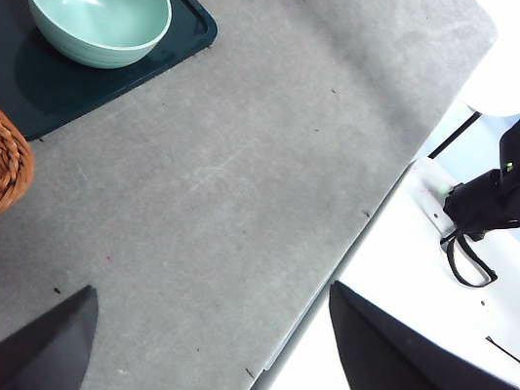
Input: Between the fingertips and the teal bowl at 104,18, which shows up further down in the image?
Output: The fingertips are further down in the image.
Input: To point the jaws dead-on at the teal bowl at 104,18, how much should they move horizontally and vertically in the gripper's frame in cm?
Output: Shift it 10.8 centimeters to the left and 7.6 centimeters up.
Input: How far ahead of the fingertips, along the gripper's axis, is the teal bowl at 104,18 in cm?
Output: About 35.8 centimeters.
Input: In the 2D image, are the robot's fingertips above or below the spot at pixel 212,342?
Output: In the 2D image, the robot's fingertips are above the spot at pixel 212,342.
